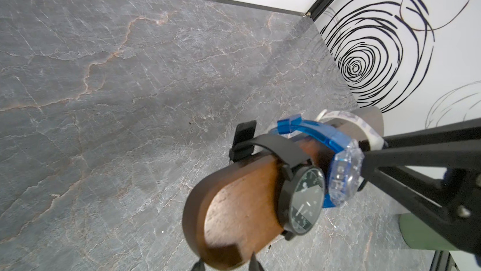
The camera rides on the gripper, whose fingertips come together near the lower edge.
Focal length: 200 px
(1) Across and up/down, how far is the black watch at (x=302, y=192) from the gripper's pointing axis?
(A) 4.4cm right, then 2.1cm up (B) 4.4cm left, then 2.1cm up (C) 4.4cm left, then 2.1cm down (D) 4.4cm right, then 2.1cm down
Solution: A
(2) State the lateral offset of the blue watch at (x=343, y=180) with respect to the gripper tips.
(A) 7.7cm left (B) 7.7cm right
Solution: B
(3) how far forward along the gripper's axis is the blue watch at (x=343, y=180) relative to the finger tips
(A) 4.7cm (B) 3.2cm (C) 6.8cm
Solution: A
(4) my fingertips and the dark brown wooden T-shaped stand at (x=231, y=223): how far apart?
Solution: 2.1cm
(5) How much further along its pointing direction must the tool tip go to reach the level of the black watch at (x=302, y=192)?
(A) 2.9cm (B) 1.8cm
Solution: A
